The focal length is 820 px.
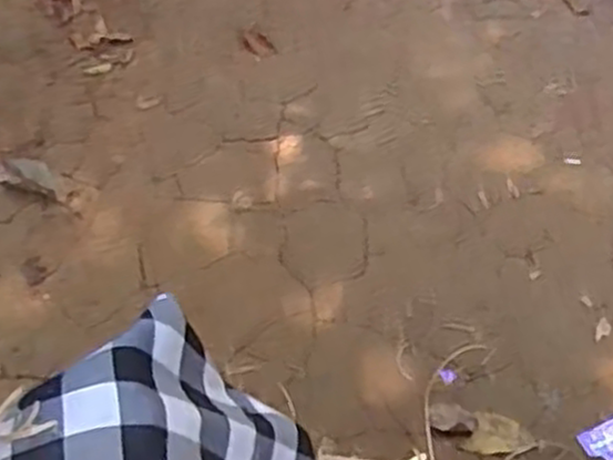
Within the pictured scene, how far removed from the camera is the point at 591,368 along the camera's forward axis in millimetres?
1233

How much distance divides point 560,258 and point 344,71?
641 mm

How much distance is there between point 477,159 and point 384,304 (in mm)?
382

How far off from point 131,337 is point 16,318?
0.978 m

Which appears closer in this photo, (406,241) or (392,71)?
(406,241)

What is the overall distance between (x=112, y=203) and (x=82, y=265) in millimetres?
159

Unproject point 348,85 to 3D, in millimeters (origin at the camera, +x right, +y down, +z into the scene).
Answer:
(89, -302, 1719)

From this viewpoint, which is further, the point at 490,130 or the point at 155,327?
the point at 490,130

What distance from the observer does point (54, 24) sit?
6.656 feet

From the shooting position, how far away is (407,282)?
1379mm

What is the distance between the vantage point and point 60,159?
1.676m

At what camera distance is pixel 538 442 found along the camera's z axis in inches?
45.71

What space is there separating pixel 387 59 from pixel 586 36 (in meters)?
0.446

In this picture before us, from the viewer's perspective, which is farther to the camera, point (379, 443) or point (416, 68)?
point (416, 68)

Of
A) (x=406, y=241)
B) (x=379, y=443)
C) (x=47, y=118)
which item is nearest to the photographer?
(x=379, y=443)

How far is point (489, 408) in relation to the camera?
3.952 ft

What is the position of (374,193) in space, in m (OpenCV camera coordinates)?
(0.127, -0.068, 1.530)

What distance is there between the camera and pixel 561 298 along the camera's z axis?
1330mm

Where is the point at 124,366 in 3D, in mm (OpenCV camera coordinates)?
(-110, 83, 513)

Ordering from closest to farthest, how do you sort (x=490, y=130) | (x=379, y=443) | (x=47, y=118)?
(x=379, y=443), (x=490, y=130), (x=47, y=118)

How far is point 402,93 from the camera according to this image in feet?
5.570

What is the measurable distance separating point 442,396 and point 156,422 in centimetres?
80.0

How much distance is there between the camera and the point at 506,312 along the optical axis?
1319mm
